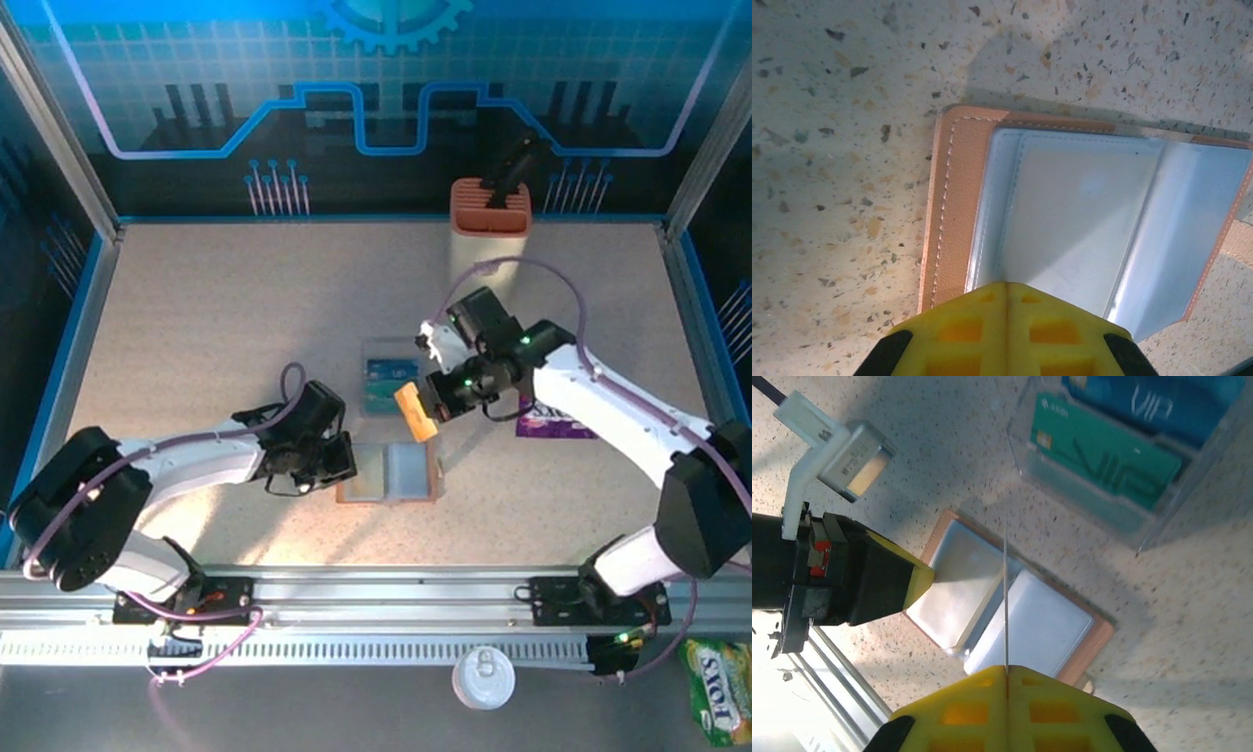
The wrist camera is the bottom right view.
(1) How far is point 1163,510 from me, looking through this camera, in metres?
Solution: about 0.164 m
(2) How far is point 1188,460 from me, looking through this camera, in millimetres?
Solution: about 147 mm
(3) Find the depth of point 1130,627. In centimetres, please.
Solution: about 20.0 cm
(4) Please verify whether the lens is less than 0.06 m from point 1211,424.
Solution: no
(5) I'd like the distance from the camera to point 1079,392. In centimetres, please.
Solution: about 17.4 cm
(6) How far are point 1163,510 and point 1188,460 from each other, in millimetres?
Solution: about 27 mm
